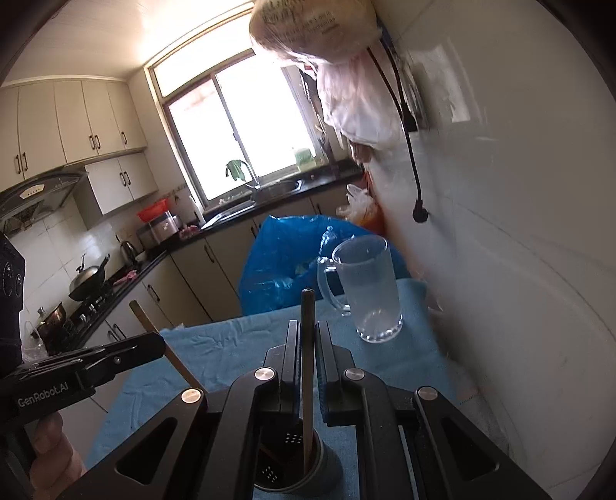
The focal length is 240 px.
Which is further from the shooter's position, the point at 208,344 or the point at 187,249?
the point at 187,249

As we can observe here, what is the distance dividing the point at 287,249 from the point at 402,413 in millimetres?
693

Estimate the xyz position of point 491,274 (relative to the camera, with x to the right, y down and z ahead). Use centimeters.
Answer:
(27.6, 1.2, 26.8)

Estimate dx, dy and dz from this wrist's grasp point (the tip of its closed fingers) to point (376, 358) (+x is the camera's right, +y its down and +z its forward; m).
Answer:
(0.107, 0.099, 0.192)

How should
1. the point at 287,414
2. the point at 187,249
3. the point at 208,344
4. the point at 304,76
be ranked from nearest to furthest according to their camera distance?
1. the point at 287,414
2. the point at 208,344
3. the point at 304,76
4. the point at 187,249

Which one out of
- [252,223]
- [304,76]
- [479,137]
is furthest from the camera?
[252,223]

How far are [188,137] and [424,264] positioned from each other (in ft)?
6.93

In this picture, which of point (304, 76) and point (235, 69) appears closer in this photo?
point (304, 76)

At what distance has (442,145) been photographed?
0.29 metres

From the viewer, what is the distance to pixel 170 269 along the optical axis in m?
1.52

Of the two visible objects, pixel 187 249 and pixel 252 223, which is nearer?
pixel 252 223

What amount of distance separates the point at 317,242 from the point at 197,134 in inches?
69.35

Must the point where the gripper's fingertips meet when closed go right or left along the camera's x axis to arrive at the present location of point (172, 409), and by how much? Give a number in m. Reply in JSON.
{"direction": "left", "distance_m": 0.043}

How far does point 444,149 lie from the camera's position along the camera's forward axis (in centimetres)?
29.2

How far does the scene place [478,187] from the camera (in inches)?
9.51

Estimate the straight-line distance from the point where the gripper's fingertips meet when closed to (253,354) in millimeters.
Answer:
333

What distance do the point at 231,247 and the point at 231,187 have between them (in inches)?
29.55

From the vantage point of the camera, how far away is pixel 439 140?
11.55 inches

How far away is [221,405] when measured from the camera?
67 mm

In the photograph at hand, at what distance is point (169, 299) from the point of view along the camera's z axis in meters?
1.43

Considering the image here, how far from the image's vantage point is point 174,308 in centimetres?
145.3

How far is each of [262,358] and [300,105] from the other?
176.4cm

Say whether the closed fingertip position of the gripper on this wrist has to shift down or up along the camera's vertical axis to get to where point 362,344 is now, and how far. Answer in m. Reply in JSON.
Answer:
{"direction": "down", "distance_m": 0.088}

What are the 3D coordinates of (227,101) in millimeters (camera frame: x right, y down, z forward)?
(-639, -1388, 1548)

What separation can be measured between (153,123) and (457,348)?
2.53 meters

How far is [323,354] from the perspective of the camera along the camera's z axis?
0.09 meters

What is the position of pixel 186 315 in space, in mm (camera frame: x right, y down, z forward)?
(-859, 356, 1566)
